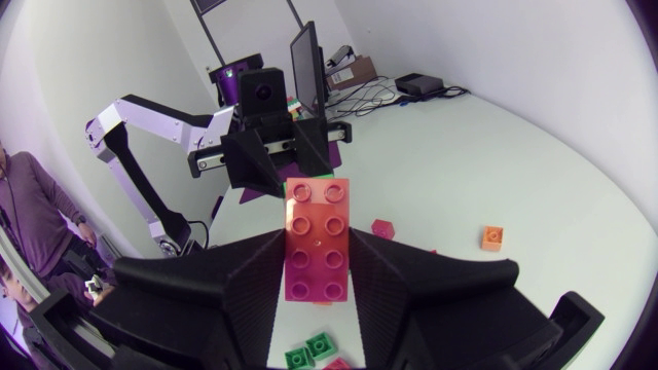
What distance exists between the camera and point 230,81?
0.265 m

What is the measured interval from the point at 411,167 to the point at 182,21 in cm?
309.7

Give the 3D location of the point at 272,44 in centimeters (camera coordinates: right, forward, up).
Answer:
(-53.6, 233.6, 146.1)

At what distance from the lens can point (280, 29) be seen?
224.8 centimetres

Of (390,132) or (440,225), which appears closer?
(440,225)

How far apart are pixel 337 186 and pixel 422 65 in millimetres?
1196

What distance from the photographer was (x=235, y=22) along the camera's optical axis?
216.9 cm

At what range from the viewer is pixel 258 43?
7.602ft

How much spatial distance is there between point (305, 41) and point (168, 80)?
1.790m

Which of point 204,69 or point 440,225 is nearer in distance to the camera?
point 440,225

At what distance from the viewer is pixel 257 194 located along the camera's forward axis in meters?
0.722

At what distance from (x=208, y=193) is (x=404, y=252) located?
221.9 cm

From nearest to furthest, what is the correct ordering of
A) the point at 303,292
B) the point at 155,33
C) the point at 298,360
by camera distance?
the point at 303,292 → the point at 298,360 → the point at 155,33

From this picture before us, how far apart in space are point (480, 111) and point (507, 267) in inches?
28.98

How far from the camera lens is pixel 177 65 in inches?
79.33

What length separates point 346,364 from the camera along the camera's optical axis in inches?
8.93

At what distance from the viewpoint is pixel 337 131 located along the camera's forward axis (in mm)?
237

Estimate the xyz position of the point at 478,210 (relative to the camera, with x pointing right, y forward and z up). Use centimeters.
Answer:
(27.6, 33.6, -6.4)

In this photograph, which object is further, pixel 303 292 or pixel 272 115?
pixel 272 115

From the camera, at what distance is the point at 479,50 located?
539 millimetres

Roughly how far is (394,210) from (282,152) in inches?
11.57

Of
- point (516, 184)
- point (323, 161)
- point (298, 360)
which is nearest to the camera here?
point (323, 161)

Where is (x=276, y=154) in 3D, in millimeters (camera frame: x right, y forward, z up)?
(-42, 219, 18)
